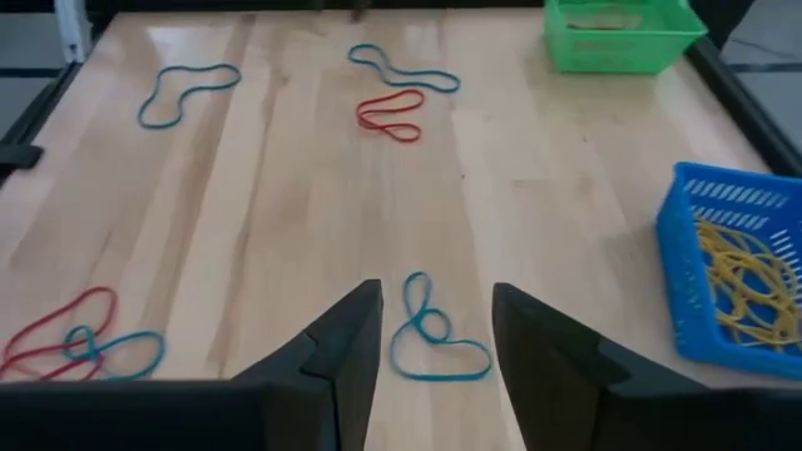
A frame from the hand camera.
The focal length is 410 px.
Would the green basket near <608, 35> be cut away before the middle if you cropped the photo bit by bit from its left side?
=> No.
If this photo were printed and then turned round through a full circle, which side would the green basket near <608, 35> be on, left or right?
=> Right.
